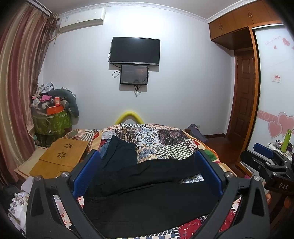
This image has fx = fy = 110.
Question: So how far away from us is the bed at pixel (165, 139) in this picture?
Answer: 91.7 centimeters

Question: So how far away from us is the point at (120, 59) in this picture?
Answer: 143.9 centimeters

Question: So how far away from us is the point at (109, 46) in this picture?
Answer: 140.4 centimeters

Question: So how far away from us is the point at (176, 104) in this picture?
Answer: 183.7 centimeters

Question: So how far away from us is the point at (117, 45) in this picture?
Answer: 136.5 centimeters

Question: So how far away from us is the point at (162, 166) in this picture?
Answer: 53.4 centimeters

